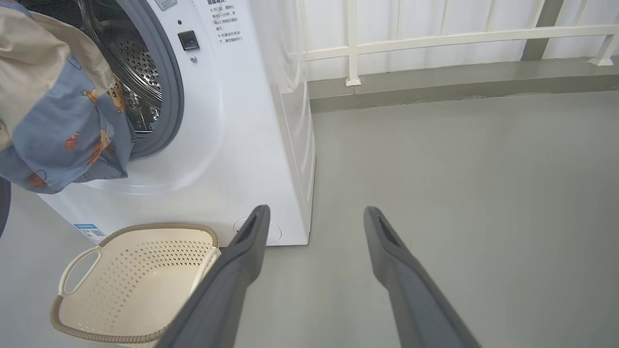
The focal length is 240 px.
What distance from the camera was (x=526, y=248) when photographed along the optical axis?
1.530ft

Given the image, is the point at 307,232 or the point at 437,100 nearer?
the point at 307,232

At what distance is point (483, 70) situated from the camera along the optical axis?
3.414ft

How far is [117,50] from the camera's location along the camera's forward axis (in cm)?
57.3

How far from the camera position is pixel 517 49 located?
103.3 cm

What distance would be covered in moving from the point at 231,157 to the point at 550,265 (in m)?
0.618

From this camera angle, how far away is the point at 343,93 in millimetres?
1063

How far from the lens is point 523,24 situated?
924mm

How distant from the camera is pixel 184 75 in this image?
319 millimetres

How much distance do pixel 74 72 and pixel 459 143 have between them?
919mm

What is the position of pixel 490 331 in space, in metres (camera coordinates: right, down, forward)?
(0.295, 0.256, 0.371)

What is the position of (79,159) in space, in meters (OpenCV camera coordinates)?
(-0.273, -0.016, 0.276)

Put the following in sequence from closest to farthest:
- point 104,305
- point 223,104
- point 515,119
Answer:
1. point 223,104
2. point 104,305
3. point 515,119

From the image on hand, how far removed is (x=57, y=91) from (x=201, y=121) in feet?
0.527

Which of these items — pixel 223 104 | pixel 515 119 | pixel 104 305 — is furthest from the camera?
pixel 515 119

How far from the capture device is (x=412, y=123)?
926 mm

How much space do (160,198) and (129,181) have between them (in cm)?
6.6

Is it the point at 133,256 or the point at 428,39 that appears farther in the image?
the point at 428,39

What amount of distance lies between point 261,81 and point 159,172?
277 millimetres

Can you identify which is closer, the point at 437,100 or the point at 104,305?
the point at 104,305

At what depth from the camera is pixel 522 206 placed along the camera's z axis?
0.544 meters

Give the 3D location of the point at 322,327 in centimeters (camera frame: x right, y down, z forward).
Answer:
(2.5, 27.2, 41.7)

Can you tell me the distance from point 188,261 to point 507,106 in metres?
1.213
